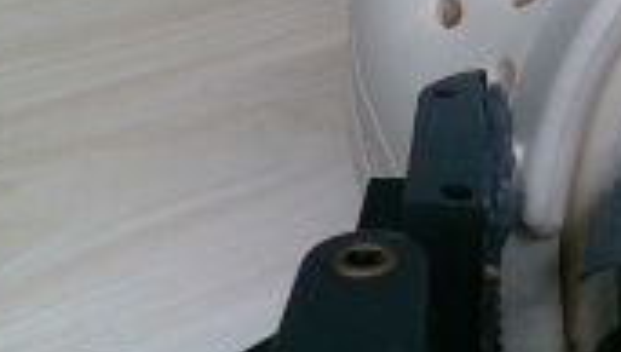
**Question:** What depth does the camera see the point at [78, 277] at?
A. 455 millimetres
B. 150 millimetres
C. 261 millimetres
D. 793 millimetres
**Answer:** C. 261 millimetres

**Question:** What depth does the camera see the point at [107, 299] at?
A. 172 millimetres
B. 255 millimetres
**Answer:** B. 255 millimetres

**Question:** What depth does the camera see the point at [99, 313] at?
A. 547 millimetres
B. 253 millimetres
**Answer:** B. 253 millimetres

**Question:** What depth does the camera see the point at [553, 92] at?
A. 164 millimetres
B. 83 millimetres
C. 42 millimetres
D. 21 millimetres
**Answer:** B. 83 millimetres

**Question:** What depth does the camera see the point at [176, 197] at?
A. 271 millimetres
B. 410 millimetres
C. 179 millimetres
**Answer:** A. 271 millimetres

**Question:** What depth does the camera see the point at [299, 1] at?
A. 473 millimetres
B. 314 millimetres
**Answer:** B. 314 millimetres

